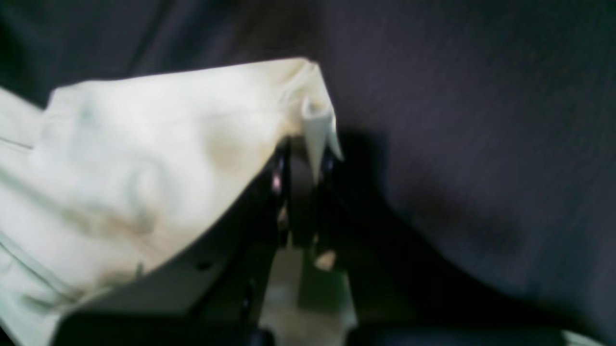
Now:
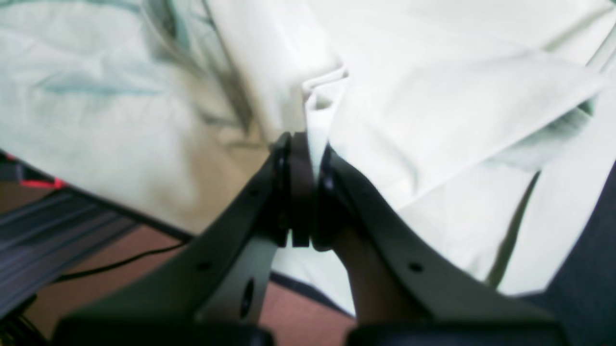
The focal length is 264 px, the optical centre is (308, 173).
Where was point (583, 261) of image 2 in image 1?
out of view
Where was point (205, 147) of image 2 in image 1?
out of view
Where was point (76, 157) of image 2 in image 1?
out of view
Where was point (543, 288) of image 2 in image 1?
out of view
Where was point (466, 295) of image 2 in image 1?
on the gripper
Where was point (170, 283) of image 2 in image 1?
on the gripper
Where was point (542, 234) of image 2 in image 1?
out of view
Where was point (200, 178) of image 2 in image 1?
out of view
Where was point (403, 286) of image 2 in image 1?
on the gripper
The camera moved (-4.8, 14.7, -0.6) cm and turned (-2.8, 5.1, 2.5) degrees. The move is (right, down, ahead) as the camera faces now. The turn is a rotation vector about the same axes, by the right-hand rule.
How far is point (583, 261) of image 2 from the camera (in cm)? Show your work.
Same point in image 1: out of view, so can't triangulate
Depth by eye ≈ 17.0 cm
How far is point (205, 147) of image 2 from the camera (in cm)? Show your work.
Same point in image 1: out of view, so can't triangulate
Depth by eye ≈ 17.3 cm
